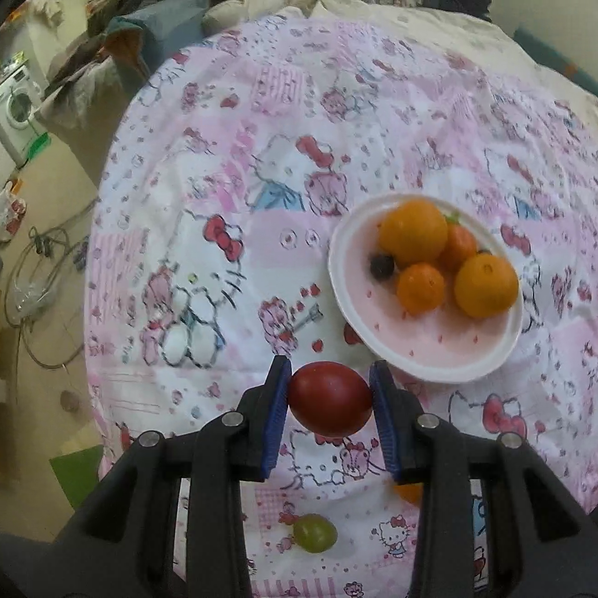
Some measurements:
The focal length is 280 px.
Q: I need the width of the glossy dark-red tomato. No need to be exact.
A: Roughly 4 cm
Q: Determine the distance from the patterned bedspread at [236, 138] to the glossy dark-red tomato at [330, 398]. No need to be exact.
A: Roughly 32 cm
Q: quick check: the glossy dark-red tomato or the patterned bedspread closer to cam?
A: The glossy dark-red tomato
